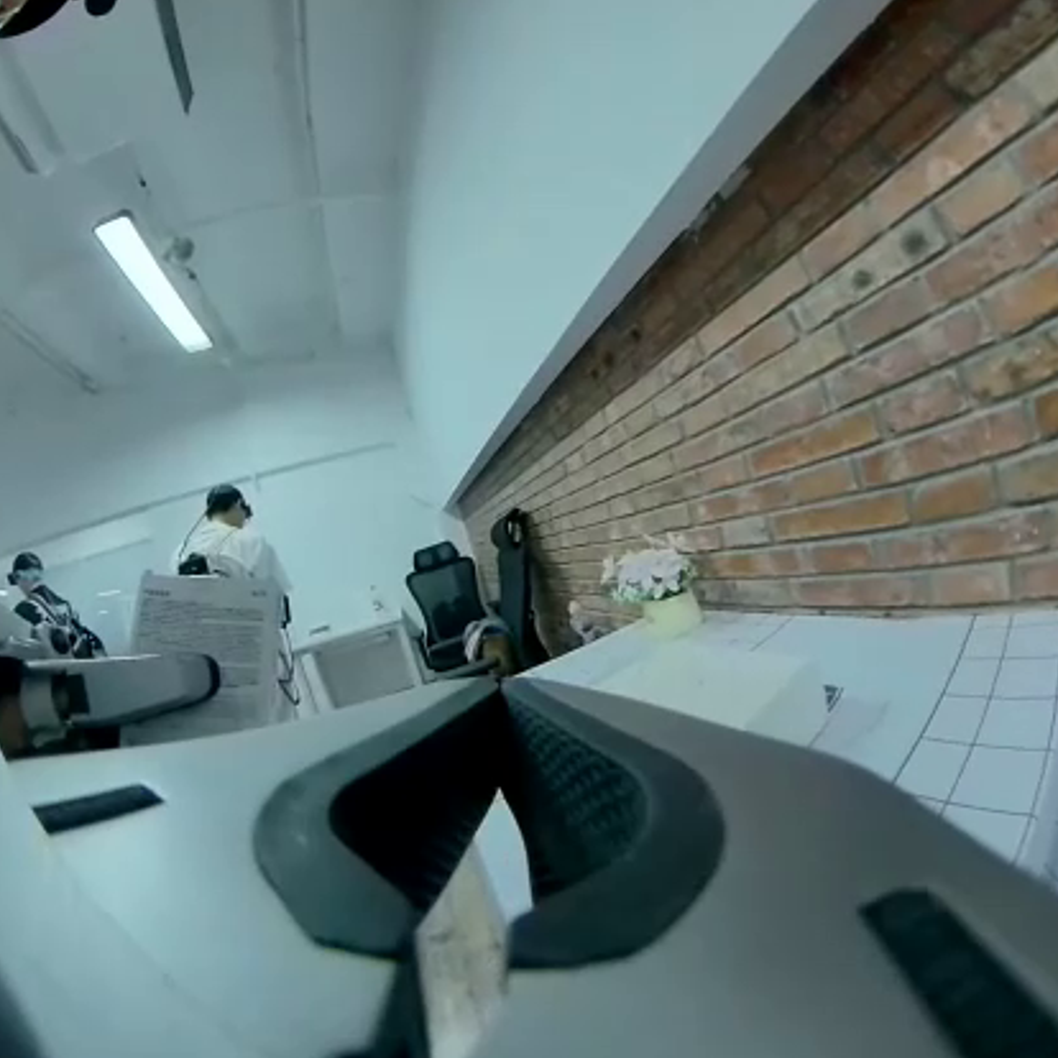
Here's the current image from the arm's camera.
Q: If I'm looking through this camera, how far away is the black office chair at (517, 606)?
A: ~62.4 inches.
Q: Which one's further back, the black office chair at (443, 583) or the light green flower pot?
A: The black office chair.
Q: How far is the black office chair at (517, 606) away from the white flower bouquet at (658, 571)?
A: ~37.9 inches.
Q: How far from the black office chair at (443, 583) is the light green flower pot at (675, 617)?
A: ~91.8 inches.
